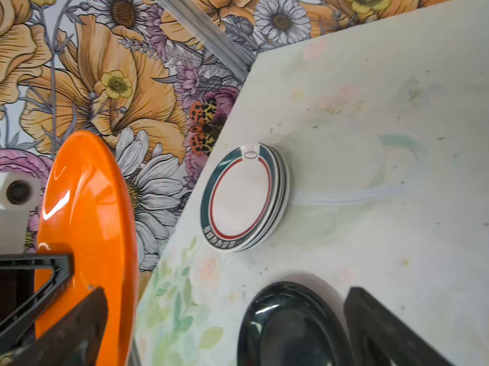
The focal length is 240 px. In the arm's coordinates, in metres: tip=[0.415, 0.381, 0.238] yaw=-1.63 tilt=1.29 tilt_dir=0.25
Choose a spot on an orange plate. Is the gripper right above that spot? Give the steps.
Orange plate: pixel (87, 218)
Where the gripper would land: (407, 342)
Error right in the image: about -0.104 m
Error up in the image: about 0.060 m
Image right, in the arm's axes = (cos(yaw), sin(yaw)) = (cos(-1.63), sin(-1.63)) = (-0.059, -0.998)
Image up, in the arm's axes = (-sin(yaw), cos(yaw)) = (0.998, -0.059)
Move = error right * image right + error up * image up = -0.104 * (-0.059, -0.998) + 0.060 * (0.998, -0.059) = (0.066, 0.100) m
Target = tip + move = (0.415, 0.381) + (0.066, 0.100) = (0.481, 0.481) m
Length of the move = sqrt(0.066^2 + 0.100^2) = 0.120 m
Lined up (within 0.02 m)? 0.120 >= 0.02, so no
